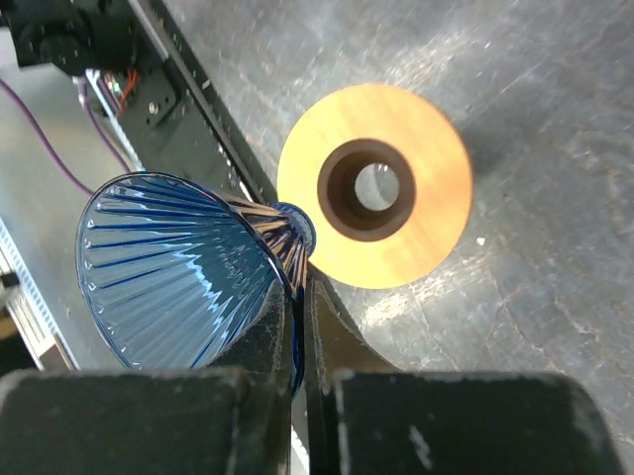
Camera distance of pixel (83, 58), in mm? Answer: 428 millimetres
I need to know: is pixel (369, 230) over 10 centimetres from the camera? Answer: yes
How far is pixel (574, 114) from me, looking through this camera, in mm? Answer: 321 millimetres
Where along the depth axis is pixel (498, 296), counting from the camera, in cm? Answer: 37.2 centimetres
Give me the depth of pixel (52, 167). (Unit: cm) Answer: 61.8 centimetres
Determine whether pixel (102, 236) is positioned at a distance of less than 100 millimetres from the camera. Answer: no
